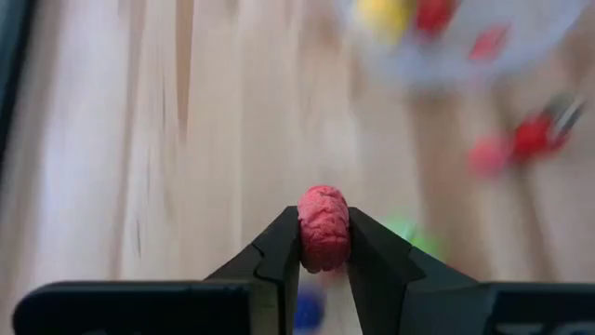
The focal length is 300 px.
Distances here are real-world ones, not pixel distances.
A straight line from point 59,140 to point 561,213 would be 40.5cm long.
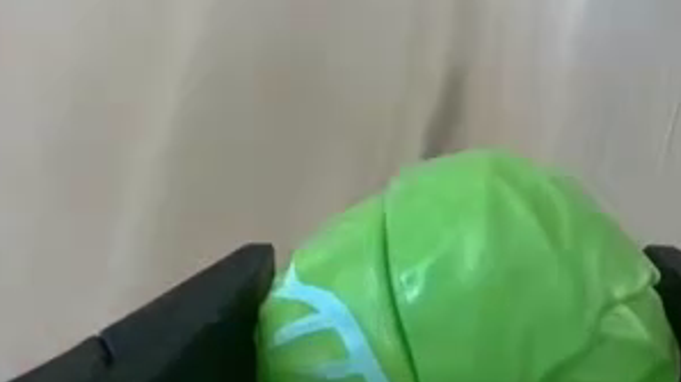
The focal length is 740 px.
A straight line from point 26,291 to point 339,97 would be 9.5cm long.
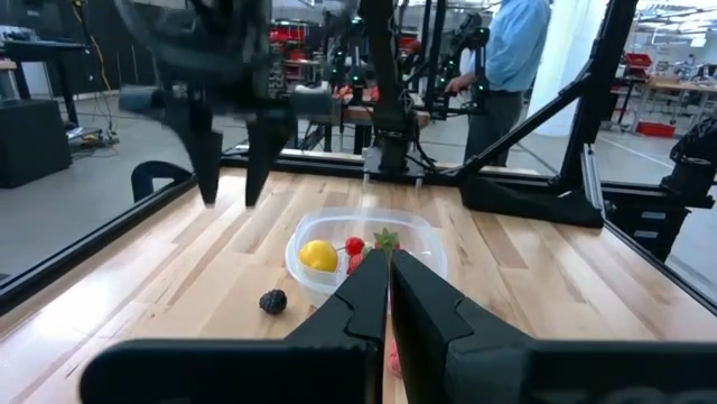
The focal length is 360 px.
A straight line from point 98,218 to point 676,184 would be 256.3cm long.
